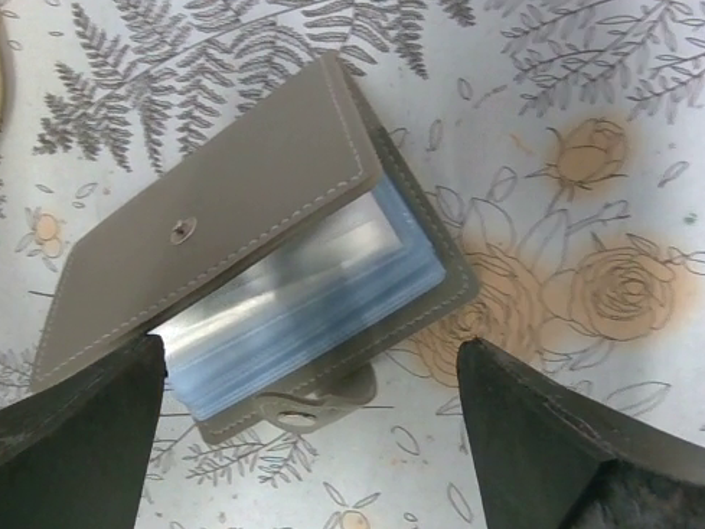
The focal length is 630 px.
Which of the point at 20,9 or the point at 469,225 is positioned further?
the point at 20,9

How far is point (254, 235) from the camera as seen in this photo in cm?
13.6

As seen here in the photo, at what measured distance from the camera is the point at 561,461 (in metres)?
0.090

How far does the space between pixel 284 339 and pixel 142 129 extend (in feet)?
0.295

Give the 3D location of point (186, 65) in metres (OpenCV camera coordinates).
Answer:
(-0.055, -0.066, 0.203)

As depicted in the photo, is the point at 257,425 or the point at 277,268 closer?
the point at 277,268

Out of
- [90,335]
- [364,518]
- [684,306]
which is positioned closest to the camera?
[90,335]

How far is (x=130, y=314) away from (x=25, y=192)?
0.108 m

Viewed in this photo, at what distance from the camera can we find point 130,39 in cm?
20.8

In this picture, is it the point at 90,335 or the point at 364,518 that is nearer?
the point at 90,335

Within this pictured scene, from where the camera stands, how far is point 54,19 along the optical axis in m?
0.214

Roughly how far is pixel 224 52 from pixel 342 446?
0.133 meters

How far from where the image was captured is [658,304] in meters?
0.176

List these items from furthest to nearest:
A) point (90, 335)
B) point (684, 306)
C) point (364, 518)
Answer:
point (364, 518) → point (684, 306) → point (90, 335)

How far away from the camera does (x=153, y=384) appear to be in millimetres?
139

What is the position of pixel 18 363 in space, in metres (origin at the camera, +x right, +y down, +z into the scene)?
(-0.127, 0.038, 0.227)

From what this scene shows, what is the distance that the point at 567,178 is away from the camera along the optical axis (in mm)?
179

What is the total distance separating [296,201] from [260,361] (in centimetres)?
6.7

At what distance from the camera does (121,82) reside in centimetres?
21.0

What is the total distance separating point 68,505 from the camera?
9.0 centimetres

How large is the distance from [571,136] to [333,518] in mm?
138

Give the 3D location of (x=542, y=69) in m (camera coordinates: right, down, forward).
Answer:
(0.053, -0.054, 0.179)

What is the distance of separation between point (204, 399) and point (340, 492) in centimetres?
5.4
